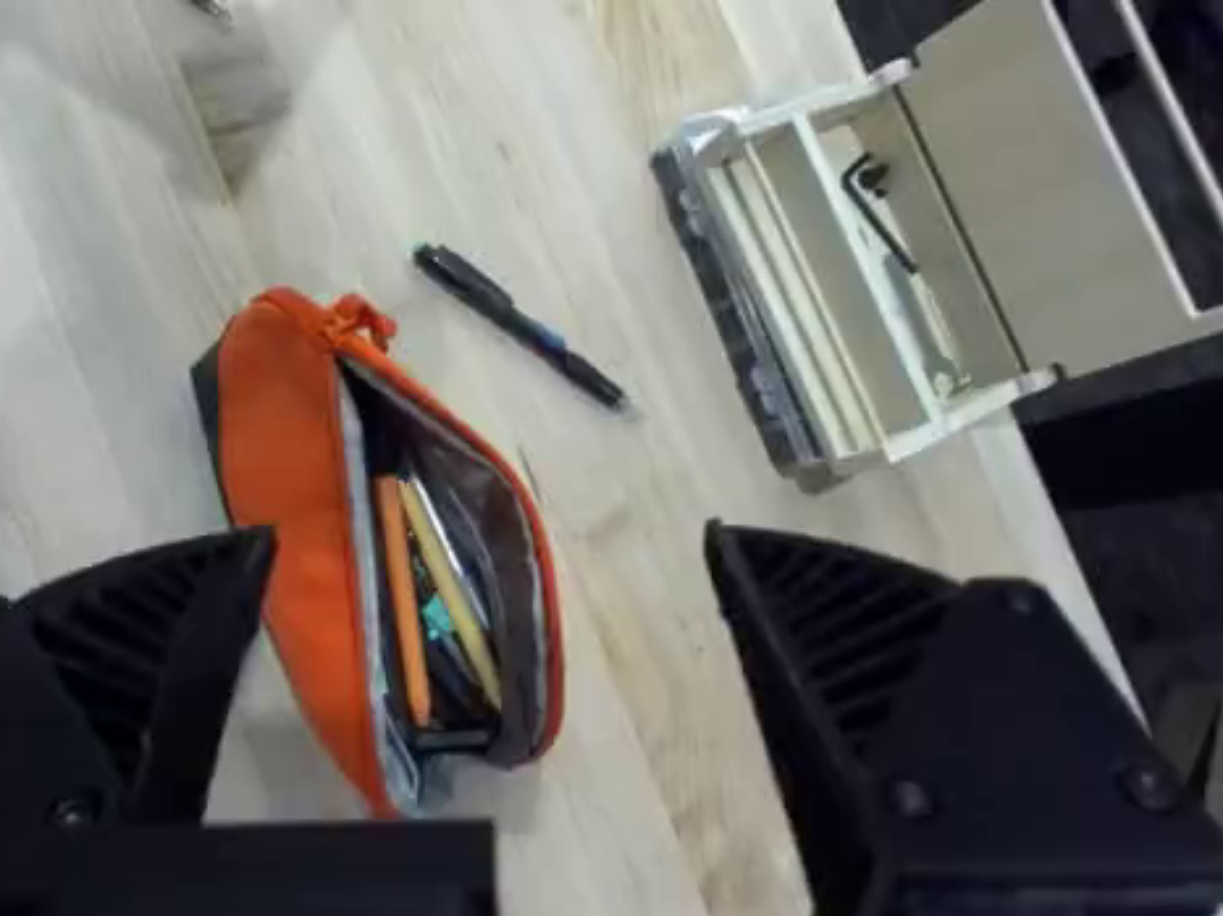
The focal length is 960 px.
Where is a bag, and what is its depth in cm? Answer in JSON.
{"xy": [413, 586], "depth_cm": 42.2}
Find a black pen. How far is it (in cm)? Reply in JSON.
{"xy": [450, 271], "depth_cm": 47.6}
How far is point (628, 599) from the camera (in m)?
0.487
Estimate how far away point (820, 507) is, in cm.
53.3
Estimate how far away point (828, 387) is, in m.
0.490
